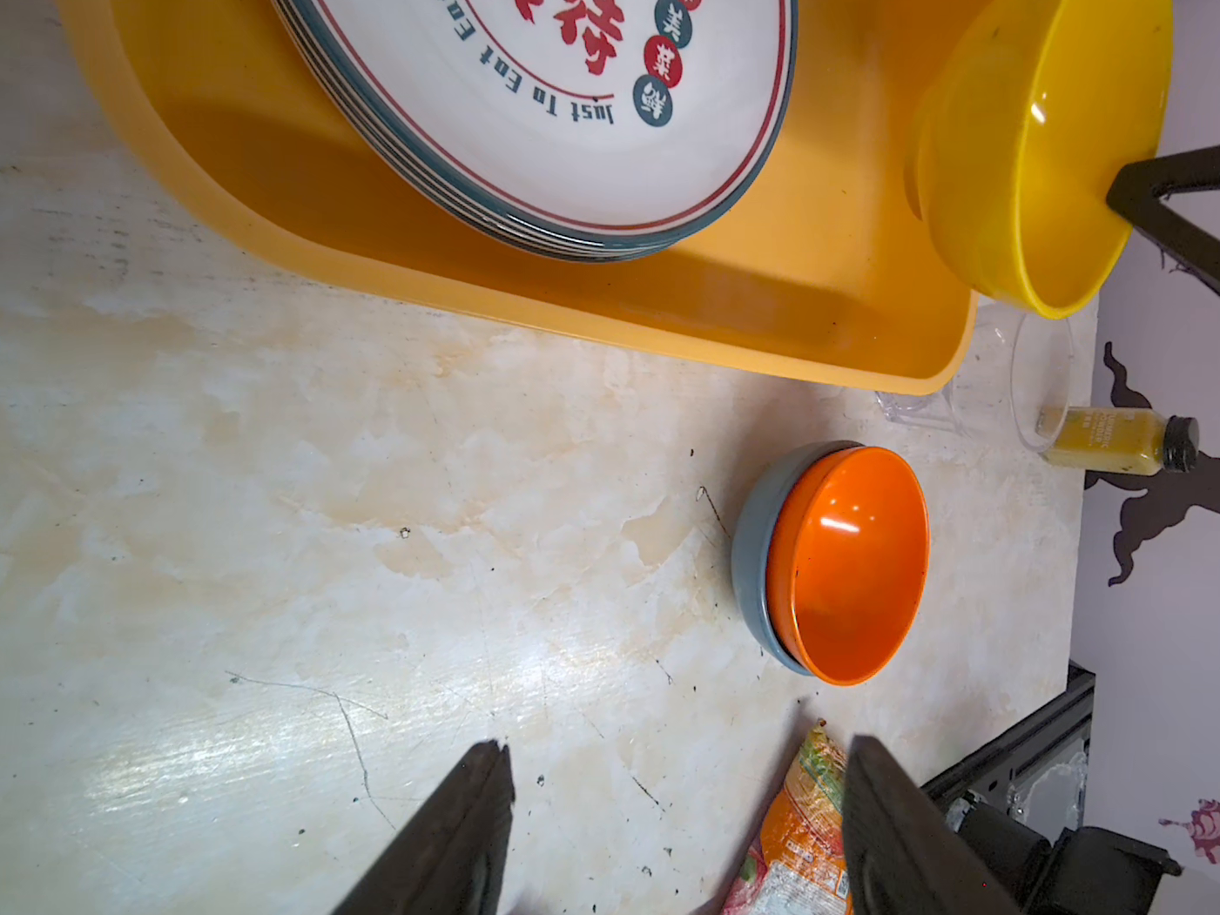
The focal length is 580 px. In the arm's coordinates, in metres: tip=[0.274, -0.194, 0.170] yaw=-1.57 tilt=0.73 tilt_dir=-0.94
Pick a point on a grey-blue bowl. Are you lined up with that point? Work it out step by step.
Grey-blue bowl: pixel (757, 524)
Where the gripper would land, going straight down: (414, 567)
Gap right in the picture ≈ 0.151 m
Gap up in the picture ≈ 0.003 m
Picture right, in the arm's axes = (cos(yaw), sin(yaw)) = (cos(-1.57), sin(-1.57)) = (0.001, -1.000)
Picture up, in the arm's axes = (-sin(yaw), cos(yaw)) = (1.000, 0.001)
Move = gap right × picture right + gap up × picture up = 0.151 × (0.001, -1.000) + 0.003 × (1.000, 0.001) = (0.003, -0.151) m
Target = tip + move = (0.274, -0.194) + (0.003, -0.151) = (0.277, -0.345) m
Length of the move = √(0.003² + (-0.151)²) = 0.151 m
Lined up (within 0.02 m)? 0.151 ≥ 0.02, so no
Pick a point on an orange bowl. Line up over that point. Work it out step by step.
Orange bowl: pixel (849, 542)
Where the gripper would land, going straight down: (414, 567)
Gap right in the picture ≈ 0.235 m
Gap up in the picture ≈ -0.018 m, after correcting for the viewing angle (in raw pixels, the point is above the landing spot)
Picture right, in the arm's axes = (cos(yaw), sin(yaw)) = (cos(-1.57), sin(-1.57)) = (0.001, -1.000)
Picture up, in the arm's axes = (-sin(yaw), cos(yaw)) = (1.000, 0.001)
Move = gap right × picture right + gap up × picture up = 0.235 × (0.001, -1.000) + (-0.018) × (1.000, 0.001) = (-0.018, -0.235) m
Target = tip + move = (0.274, -0.194) + (-0.018, -0.235) = (0.256, -0.429) m
Length of the move = √((-0.018)² + (-0.235)²) = 0.236 m
Lined up to begin with (within 0.02 m)? 0.236 ≥ 0.02, so no
